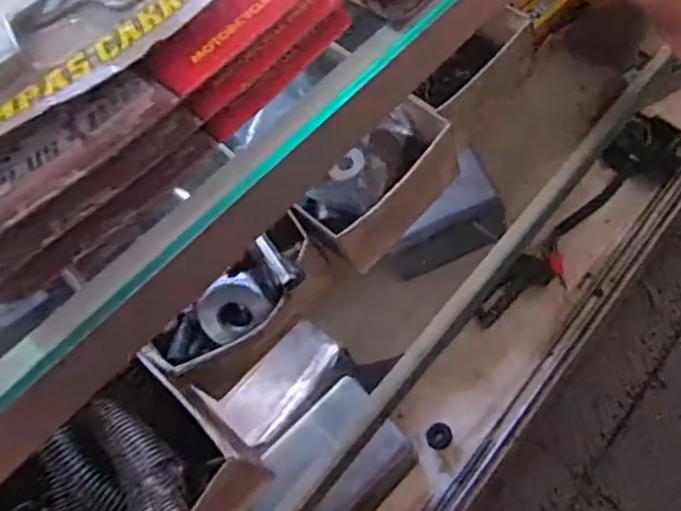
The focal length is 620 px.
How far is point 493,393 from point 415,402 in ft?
0.227

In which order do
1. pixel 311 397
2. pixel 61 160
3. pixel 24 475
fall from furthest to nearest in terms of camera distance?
pixel 311 397 > pixel 24 475 > pixel 61 160

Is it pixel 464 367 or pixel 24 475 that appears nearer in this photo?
pixel 24 475

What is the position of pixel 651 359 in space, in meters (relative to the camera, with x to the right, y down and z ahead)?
(0.347, 0.118, 0.660)

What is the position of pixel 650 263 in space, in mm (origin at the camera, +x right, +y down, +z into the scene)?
(368, 13, 689)

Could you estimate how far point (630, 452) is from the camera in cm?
63.8

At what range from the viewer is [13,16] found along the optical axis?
6.33 inches

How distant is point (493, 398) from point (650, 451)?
215 mm

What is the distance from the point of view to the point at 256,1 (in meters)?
0.169

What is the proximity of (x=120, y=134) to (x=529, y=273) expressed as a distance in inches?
18.98

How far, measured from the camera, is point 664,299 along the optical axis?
67.7 centimetres

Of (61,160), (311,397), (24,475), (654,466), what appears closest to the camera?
(61,160)

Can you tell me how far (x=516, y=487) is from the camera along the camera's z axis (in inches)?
25.86

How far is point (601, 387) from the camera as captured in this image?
0.661 m

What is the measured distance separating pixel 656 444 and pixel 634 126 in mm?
337

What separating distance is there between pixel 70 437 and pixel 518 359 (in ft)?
1.196

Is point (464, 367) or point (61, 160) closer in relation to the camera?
point (61, 160)

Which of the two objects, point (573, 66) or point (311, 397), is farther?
point (573, 66)

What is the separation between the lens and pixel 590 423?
654 mm

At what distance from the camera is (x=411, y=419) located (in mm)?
576

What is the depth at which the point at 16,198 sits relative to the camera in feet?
0.510

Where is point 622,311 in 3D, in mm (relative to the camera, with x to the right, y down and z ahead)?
(324, 66, 678)

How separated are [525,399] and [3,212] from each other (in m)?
0.486
